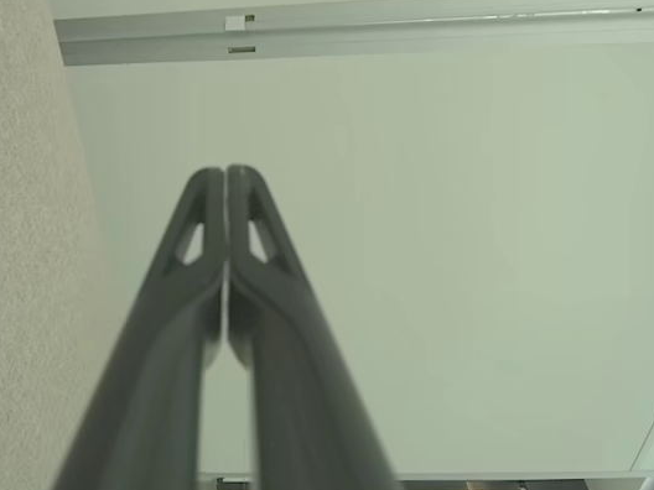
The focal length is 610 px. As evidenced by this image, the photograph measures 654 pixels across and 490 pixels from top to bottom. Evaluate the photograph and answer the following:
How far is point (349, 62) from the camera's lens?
0.761 metres

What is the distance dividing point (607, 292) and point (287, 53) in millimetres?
642

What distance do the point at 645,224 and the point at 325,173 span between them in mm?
471

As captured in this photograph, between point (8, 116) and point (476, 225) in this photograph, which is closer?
point (8, 116)

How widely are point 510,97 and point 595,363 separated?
1.814ft

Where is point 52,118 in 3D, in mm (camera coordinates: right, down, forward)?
(-183, -85, 376)

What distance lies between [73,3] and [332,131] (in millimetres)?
380

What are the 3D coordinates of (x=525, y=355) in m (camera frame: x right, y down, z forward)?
(0.329, 0.179, 1.137)

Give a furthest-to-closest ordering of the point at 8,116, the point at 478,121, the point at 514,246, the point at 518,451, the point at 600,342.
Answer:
the point at 518,451 > the point at 600,342 > the point at 514,246 > the point at 478,121 > the point at 8,116

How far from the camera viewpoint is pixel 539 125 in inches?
33.37

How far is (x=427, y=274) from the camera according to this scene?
99.6 cm

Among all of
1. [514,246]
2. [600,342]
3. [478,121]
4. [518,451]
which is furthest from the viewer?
[518,451]

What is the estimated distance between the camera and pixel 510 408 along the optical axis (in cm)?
122.7

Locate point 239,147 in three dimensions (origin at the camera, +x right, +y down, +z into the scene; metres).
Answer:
(-0.118, -0.137, 0.828)

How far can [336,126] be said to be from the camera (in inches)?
32.38

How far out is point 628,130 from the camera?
2.825ft

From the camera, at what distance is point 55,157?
14.94 inches

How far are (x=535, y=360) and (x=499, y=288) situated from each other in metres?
0.189

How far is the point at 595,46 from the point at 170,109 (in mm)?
537

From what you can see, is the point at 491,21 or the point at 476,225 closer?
the point at 491,21

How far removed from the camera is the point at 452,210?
926mm

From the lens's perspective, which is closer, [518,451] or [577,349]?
[577,349]

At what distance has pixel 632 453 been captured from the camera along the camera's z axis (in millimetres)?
1331
